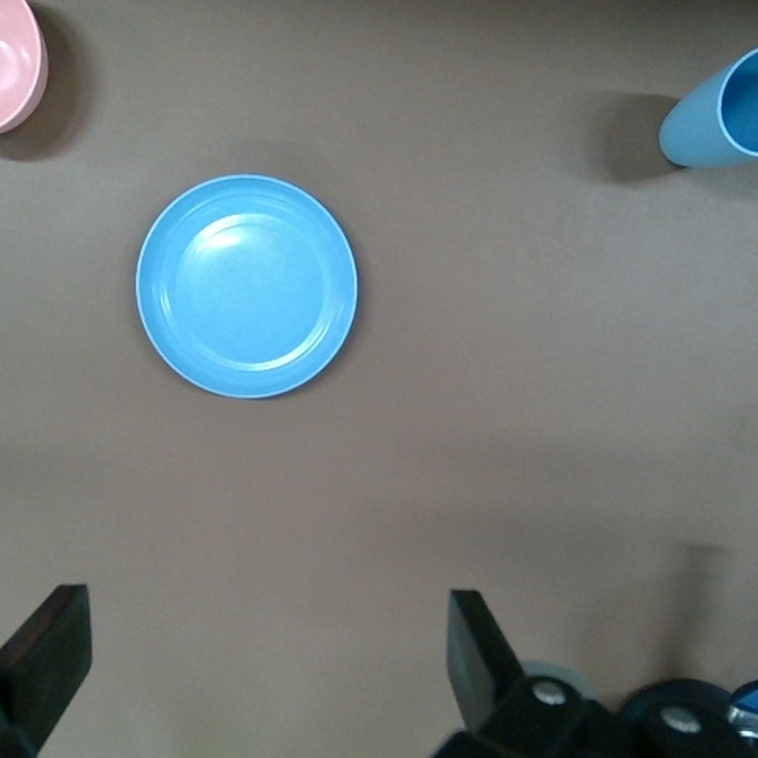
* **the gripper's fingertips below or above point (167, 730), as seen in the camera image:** above
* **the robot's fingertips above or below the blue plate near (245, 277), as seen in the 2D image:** below
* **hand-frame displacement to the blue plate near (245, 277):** 49 mm left; 108 mm up; 412 mm forward
